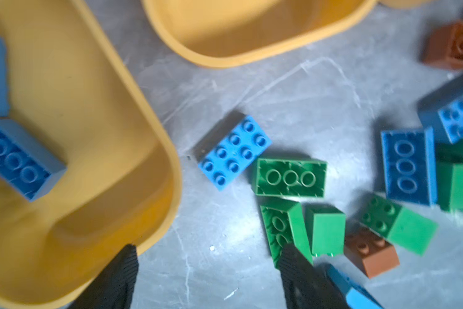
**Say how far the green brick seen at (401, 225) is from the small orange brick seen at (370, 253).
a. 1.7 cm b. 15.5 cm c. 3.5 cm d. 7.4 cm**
c

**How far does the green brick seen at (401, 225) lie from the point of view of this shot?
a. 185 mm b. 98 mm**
a

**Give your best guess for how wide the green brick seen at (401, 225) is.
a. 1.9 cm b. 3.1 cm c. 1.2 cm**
b

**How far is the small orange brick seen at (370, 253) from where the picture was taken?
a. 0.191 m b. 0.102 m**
a

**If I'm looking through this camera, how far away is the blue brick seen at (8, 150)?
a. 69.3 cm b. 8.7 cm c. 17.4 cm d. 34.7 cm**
c

